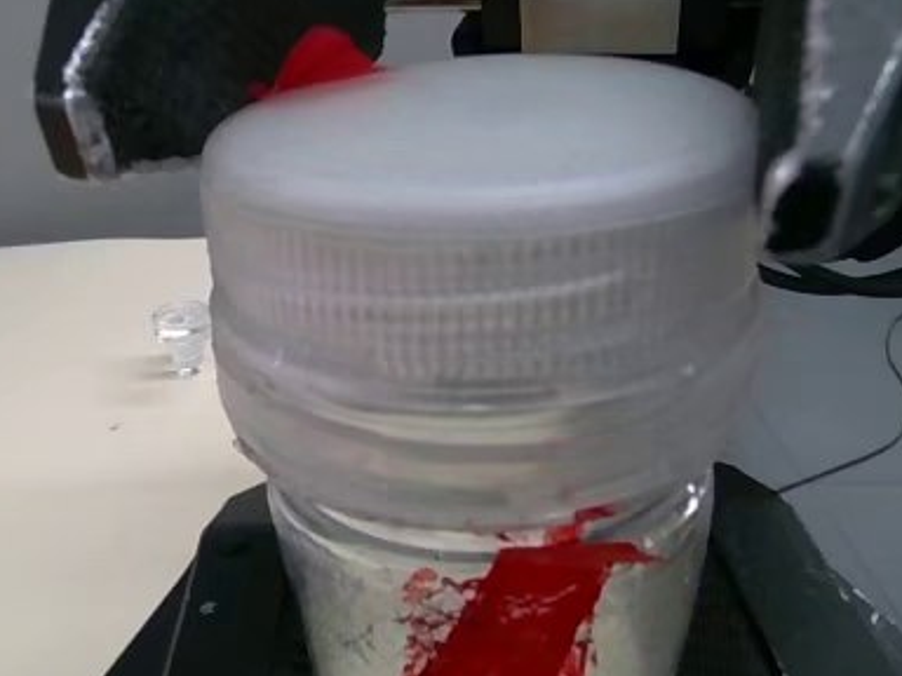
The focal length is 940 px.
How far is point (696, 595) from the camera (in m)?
0.069
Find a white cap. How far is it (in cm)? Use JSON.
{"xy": [459, 334], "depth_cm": 5.2}
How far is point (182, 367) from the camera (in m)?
0.457
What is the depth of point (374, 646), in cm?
6.5
